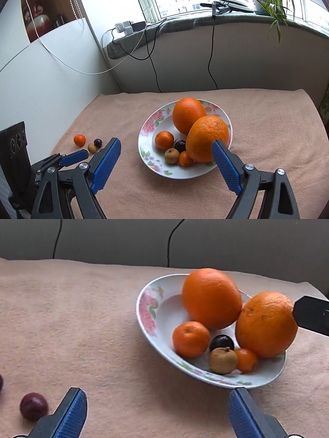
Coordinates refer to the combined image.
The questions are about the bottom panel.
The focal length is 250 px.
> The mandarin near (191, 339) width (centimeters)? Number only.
3.8
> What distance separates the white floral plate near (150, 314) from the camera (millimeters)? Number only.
270
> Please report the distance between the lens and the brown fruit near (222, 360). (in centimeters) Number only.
23.5
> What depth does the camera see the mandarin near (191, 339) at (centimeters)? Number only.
24.3
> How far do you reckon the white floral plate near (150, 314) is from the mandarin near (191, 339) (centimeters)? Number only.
5.4
